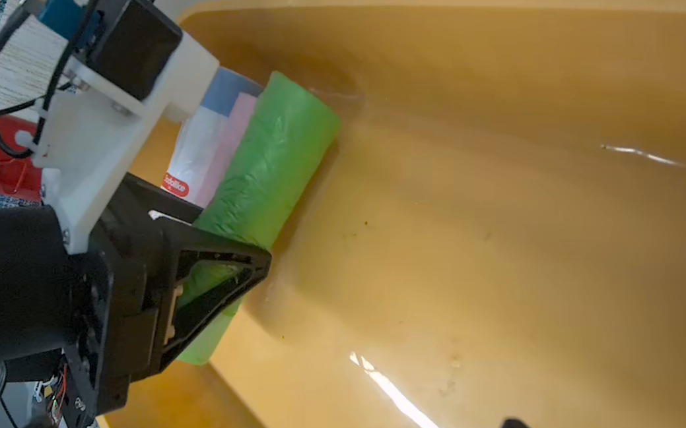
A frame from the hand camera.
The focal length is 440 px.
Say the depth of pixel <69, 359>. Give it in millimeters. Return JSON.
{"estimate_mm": 174}
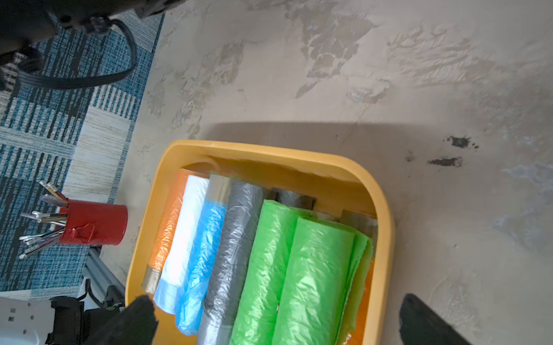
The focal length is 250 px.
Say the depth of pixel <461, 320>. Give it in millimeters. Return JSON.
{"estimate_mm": 188}
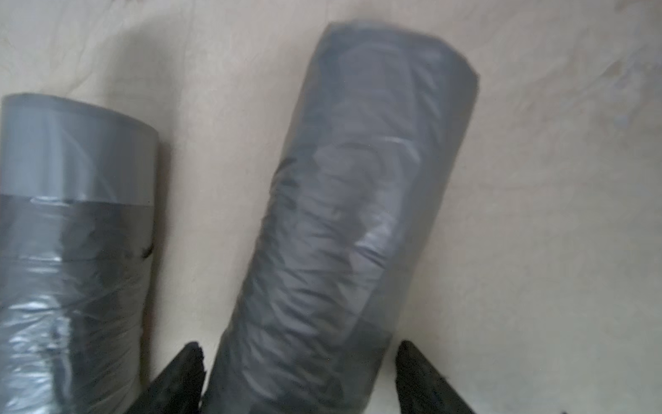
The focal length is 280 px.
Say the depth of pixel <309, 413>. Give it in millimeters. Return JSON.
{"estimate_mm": 68}
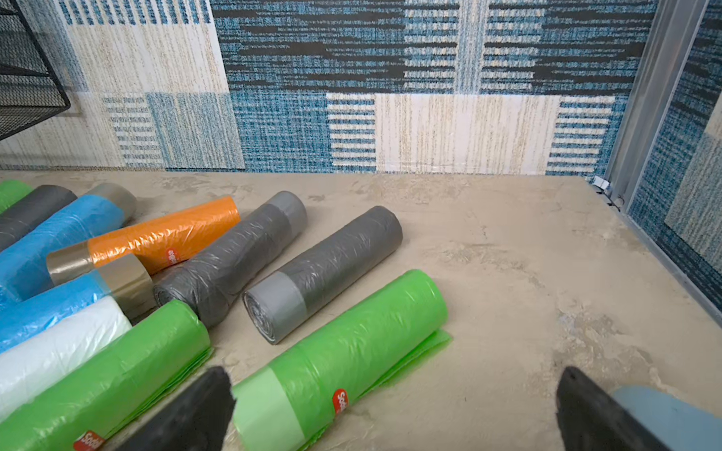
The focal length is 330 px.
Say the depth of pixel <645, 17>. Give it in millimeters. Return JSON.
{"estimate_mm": 357}
